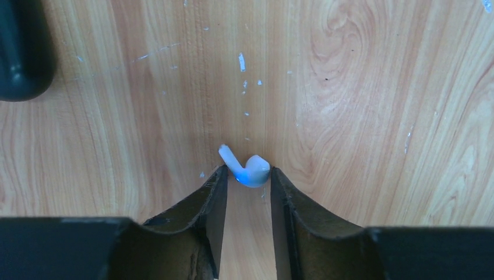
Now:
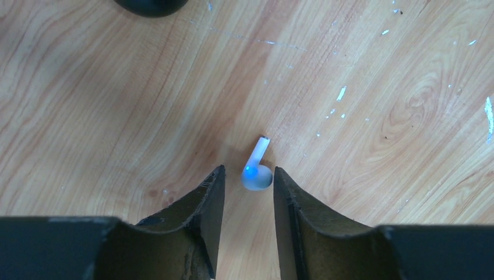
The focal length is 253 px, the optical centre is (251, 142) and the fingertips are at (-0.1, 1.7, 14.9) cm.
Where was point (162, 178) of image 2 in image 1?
[141, 209]
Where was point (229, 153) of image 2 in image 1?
[178, 168]
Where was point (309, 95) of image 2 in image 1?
[211, 82]
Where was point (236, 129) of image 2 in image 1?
[169, 144]
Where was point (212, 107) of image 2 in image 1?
[137, 136]
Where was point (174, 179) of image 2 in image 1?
[151, 207]
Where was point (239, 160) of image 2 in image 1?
[191, 169]
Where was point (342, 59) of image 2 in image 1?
[217, 29]
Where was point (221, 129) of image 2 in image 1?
[157, 151]
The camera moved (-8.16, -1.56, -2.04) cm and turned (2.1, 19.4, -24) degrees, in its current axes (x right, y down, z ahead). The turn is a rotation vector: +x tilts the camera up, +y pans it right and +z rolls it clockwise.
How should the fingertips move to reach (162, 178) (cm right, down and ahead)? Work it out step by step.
Match in image 1: (141, 209)
Lens distortion: small
With the camera's turn undone = (141, 209) rotated by (-2.1, -19.4, 24) degrees = (-11, 152)
Disparity in x = -11 - 162 = -173 px
Pixels from centre = -11 - 251 = -262 px
Depth = (focal length * move right - pixels from centre * move ahead) / disparity = (253 * (-8.16) - (-262) * (-2.04)) / (-173) = (-2064.48 - 534.48) / (-173) = -2598.96 / (-173) = 15.0 cm
Right of the camera = (x - centre x) * depth / focal length = (162 - 251) * 15.0 / 253 = -5.3 cm
Down from the camera = (y - centre y) * depth / focal length = (178 - 142) * 15.0 / 253 = 2.1 cm
Offset = (right, down, depth) - fingertips = (-5.3, 2.1, 15.0) - (-0.1, 1.7, 14.9) = (-5.2, 0.4, 0.1) cm
Is that point where the fingertips would close? no
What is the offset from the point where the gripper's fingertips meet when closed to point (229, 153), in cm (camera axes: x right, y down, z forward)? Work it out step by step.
Match in image 1: (178, 168)
Lens distortion: small
With the camera's turn undone = (178, 168) rotated by (-2.1, -19.4, 24) degrees = (65, 125)
Disparity in x = 65 - 229 = -164 px
Pixels from centre = 65 - 251 = -186 px
Depth = (focal length * move right - pixels from centre * move ahead) / disparity = (253 * (-8.16) - (-186) * (-2.04)) / (-164) = (-2064.48 - 379.44) / (-164) = -2443.92 / (-164) = 14.9 cm
Right of the camera = (x - centre x) * depth / focal length = (229 - 251) * 14.9 / 253 = -1.3 cm
Down from the camera = (y - centre y) * depth / focal length = (153 - 142) * 14.9 / 253 = 0.6 cm
Offset = (right, down, depth) - fingertips = (-1.3, 0.6, 14.9) - (-0.1, 1.7, 14.9) = (-1.2, -1.1, 0.0) cm
Is that point where the fingertips would close? maybe
